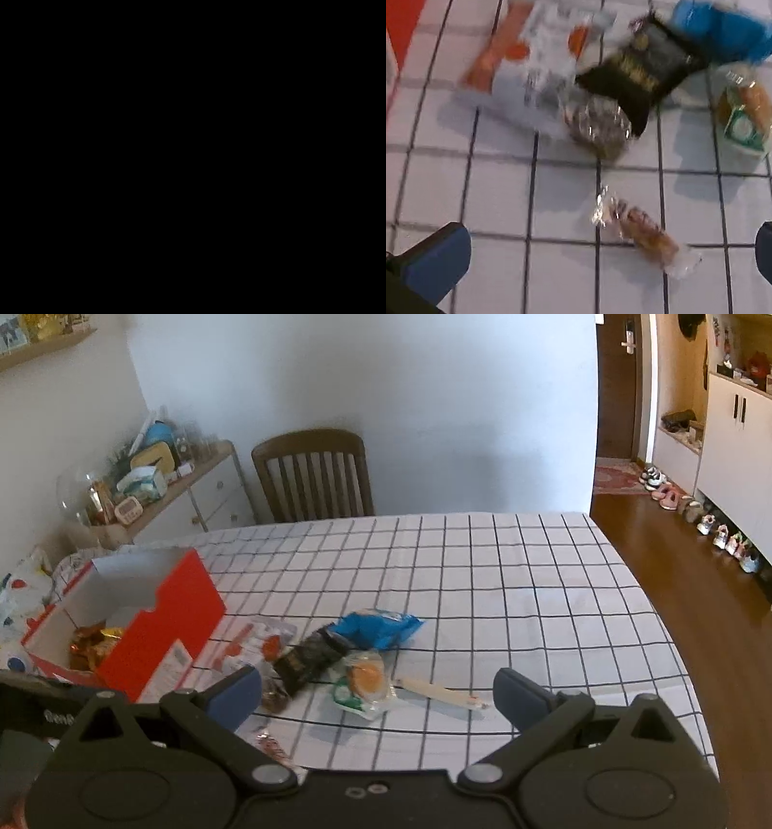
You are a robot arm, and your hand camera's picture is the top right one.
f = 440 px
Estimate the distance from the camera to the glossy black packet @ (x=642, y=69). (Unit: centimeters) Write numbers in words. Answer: twenty-seven centimetres
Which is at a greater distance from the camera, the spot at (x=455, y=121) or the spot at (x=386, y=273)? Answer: the spot at (x=455, y=121)
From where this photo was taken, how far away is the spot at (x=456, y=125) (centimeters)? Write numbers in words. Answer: twenty-six centimetres
